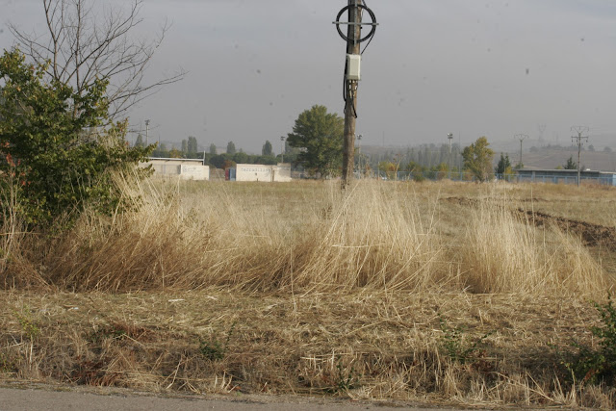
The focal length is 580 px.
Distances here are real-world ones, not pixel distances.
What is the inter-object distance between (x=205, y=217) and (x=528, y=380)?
491cm

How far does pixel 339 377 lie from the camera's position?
4402 millimetres

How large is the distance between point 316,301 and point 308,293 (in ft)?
1.30

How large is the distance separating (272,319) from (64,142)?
4096mm

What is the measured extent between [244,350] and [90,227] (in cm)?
353

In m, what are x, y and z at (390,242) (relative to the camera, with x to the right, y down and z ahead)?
(1.05, 0.47, 7.38)

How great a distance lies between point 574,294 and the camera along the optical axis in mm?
6852

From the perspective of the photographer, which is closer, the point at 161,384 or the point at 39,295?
the point at 161,384

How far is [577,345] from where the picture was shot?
4.68m

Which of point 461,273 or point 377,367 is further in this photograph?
point 461,273

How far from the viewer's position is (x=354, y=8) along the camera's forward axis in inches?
359

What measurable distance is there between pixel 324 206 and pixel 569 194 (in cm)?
3713

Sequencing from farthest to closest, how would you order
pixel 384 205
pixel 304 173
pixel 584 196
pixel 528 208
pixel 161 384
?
pixel 304 173, pixel 584 196, pixel 528 208, pixel 384 205, pixel 161 384

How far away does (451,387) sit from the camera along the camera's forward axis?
4.32 m

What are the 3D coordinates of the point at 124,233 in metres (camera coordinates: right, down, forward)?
(-2.35, 0.36, 7.39)

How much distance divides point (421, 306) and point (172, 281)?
300cm

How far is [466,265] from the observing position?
24.5 ft

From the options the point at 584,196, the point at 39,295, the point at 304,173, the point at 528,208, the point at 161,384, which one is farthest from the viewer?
the point at 304,173

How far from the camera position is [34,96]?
24.5 feet

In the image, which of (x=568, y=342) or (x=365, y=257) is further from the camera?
(x=365, y=257)

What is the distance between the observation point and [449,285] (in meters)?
7.05

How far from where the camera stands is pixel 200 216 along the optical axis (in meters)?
8.05

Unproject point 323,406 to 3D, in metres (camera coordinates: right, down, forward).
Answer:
(0.11, 1.42, 4.06)
